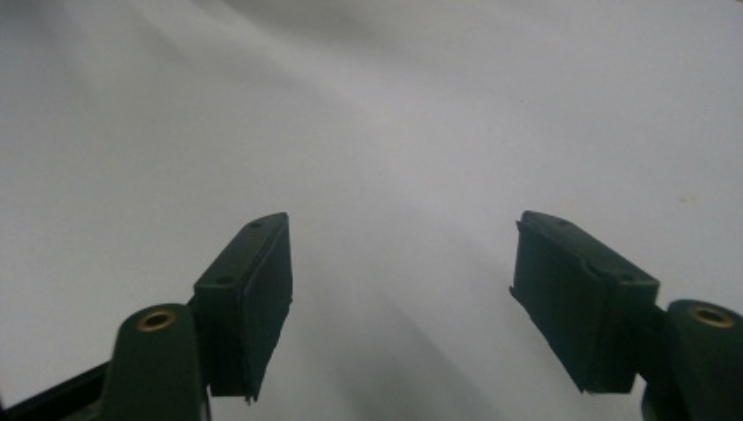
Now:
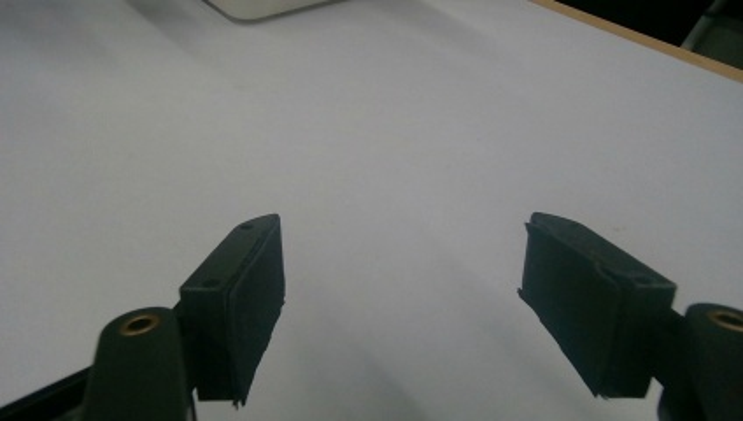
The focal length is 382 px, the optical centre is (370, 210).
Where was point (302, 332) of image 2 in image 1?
[329, 304]
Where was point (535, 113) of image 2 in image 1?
[585, 70]
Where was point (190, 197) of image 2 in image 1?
[212, 161]
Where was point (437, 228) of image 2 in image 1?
[476, 196]
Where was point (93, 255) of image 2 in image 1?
[114, 220]
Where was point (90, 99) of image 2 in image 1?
[111, 61]
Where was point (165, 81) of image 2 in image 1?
[186, 42]
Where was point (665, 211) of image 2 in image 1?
[741, 179]
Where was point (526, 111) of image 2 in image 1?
[575, 69]
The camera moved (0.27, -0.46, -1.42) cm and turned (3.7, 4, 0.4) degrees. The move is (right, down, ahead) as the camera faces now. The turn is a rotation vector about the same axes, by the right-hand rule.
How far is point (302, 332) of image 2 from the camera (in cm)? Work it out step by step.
In image 1: (329, 304)
Lens distortion: small
Corrected for the turn = (329, 304) rotated by (-3.7, -4, -0.4) degrees = (302, 332)
Parallax in x = 302 − 302 = 0 px, too small to triangulate
Depth by eye ≈ 14.9 cm
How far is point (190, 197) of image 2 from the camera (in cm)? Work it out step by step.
In image 1: (212, 161)
Lens distortion: small
Corrected for the turn = (212, 161) rotated by (-3.7, -4, -0.4) degrees = (181, 186)
Parallax in y = 186 − 197 = -11 px
Pixels from centre = 186 − 210 = -24 px
Depth = (focal length × move down − pixels from centre × move ahead) ÷ parallax = (382 × (-0.46) − (-24) × (-1.42)) ÷ (-11) = (-175.72 − 34.08) ÷ (-11) = -209.8 ÷ (-11) = 19.1 cm
